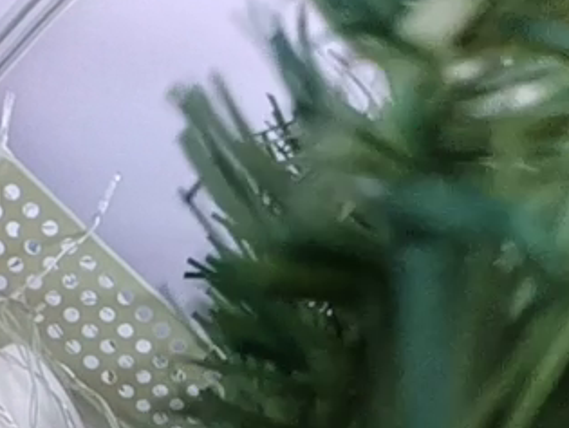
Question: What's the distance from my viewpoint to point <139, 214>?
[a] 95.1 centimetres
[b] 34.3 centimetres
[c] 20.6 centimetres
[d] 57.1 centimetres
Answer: d

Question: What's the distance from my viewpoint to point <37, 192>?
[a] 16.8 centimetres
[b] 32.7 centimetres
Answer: b

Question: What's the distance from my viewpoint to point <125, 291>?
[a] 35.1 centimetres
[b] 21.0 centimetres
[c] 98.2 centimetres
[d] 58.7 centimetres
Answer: a

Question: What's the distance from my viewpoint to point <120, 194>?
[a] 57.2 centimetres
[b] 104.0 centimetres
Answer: a

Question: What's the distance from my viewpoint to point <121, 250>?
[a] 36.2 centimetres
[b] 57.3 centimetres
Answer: b

